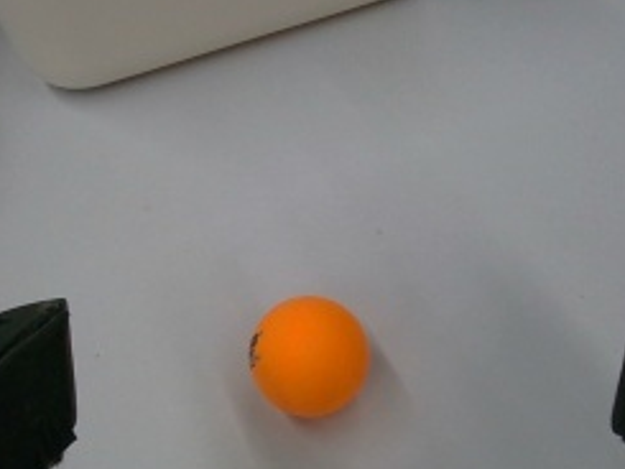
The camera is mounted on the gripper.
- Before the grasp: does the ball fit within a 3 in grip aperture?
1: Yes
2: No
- 1
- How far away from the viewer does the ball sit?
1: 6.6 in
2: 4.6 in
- 1
